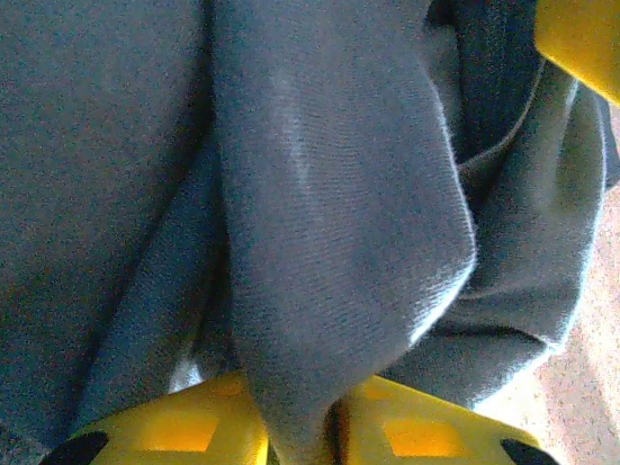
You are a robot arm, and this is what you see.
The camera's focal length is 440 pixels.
Next: the spot at (567, 369) or the spot at (35, 416), which is closer to the camera? the spot at (35, 416)
which one is more distant the spot at (168, 220) or the spot at (269, 323) the spot at (168, 220)
So how far away from us is the spot at (137, 390) in this picture? (Unit: centimeters) No need to be exact. approximately 7 centimetres
Tell me how far into the scene the spot at (132, 250) sits, measured from the camera. (Unit: centimeters) No need to be exact. approximately 8 centimetres
Check: the spot at (253, 117) nearer than 4 centimetres to camera? True or false? false
